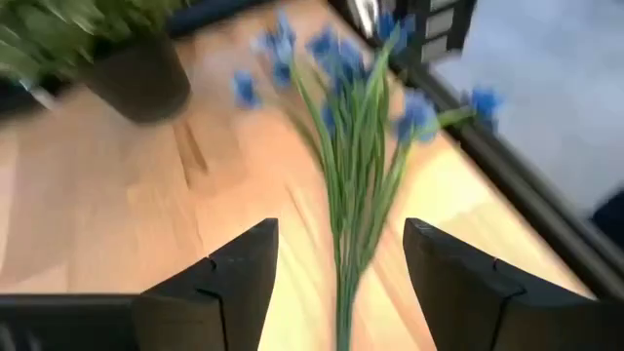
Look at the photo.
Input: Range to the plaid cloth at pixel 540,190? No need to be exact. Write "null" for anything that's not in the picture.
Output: null
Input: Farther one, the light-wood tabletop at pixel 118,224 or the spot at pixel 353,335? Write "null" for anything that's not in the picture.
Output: The light-wood tabletop at pixel 118,224
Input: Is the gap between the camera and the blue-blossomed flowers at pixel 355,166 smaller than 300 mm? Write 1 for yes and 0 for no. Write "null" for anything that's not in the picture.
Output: 1
